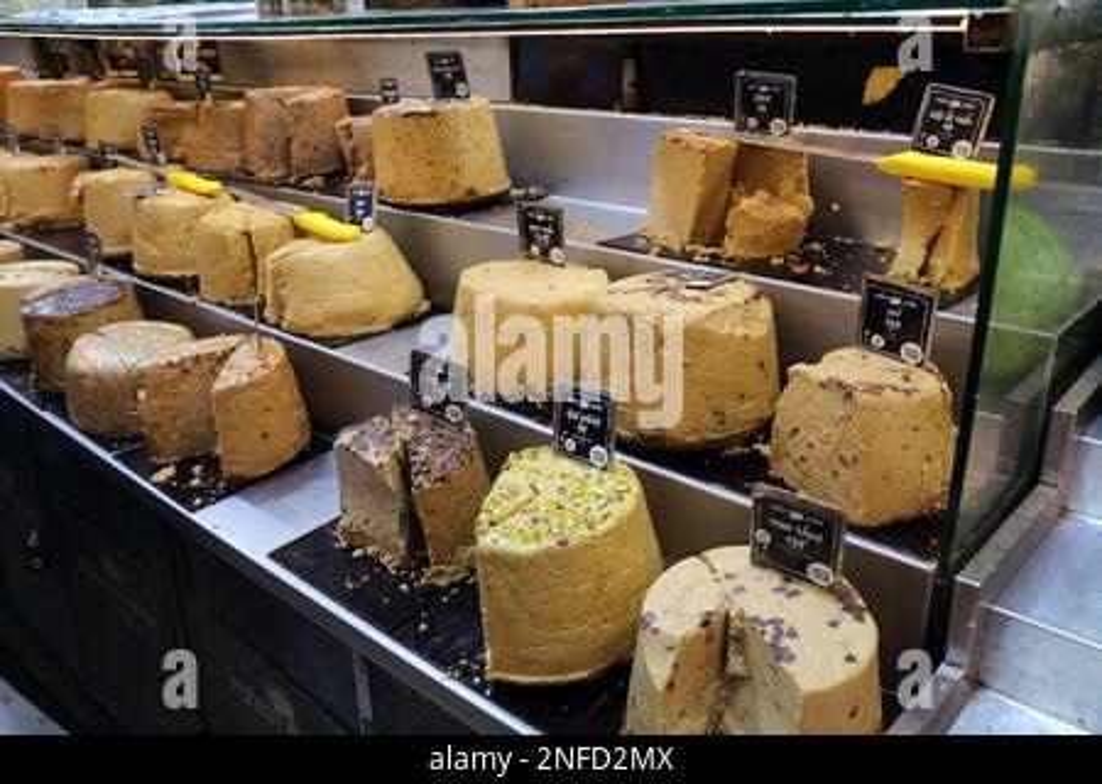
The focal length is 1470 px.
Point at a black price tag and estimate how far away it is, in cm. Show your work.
Position in the image: (797, 535)
Edge pixels: (755, 503), (841, 572)
Size in the image = sqrt((841 - 755)^2 + (572 - 503)^2) = 110 px
Actual size: about 10.0 cm
Depth = focal length * actual size / size in the image = 1470 * 10.0 / 110 = 133.6 cm
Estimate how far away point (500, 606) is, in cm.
145.5
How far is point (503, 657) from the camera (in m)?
1.474
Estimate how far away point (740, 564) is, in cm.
137.3
